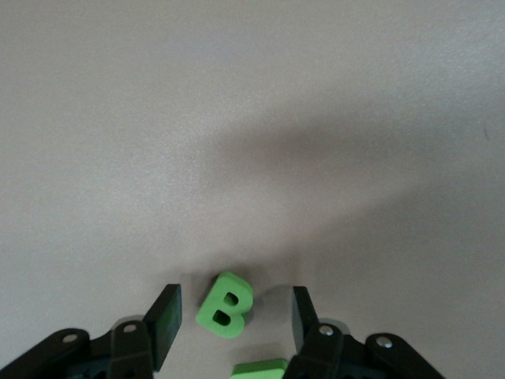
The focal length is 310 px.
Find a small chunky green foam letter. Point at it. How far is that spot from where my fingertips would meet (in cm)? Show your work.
Where the fingertips would meet: at (235, 308), depth ≈ 16.4 cm
Small chunky green foam letter: at (226, 304), depth ≈ 16.1 cm
Forward = object depth − fingertip depth = 16.1 − 16.4 = -0.3 cm
Right of the fingertips ≈ -0.4 cm
Down from the fingertips ≈ -0.4 cm
Straight-line distance = √(forward² + right² + down²) = √((-0.3)² + (-0.4)² + (-0.4)²) = 0.6 cm
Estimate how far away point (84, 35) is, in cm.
15.7
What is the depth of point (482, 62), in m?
0.143
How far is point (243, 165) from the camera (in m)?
0.158
